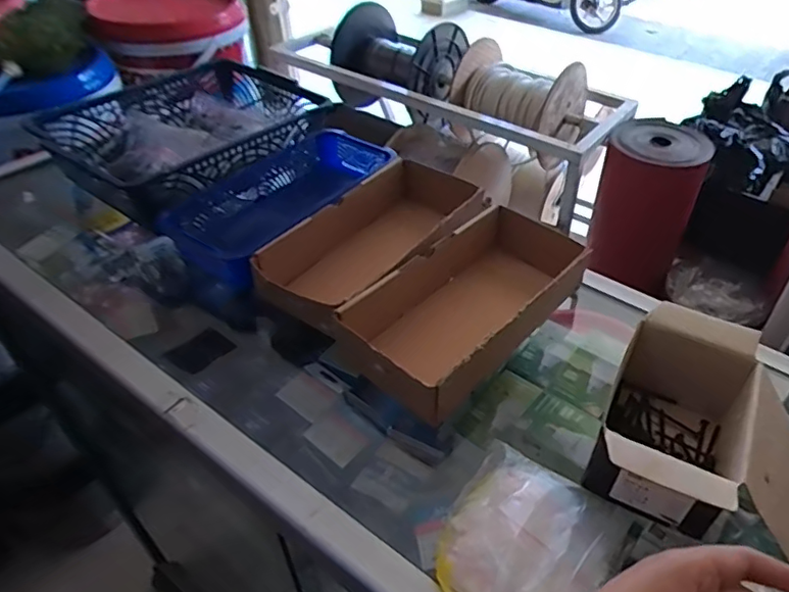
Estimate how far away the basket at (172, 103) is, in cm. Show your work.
Edges: (70, 180), (330, 101)
True size ≈ 35.8 cm
Size in pixels = √((330 - 70)² + (180 - 101)²) = 272 px
Focal length ≈ 570 px
Distance from the camera = focal length · true size / size in pixels = 570 · 35.8 / 272 = 75.0 cm
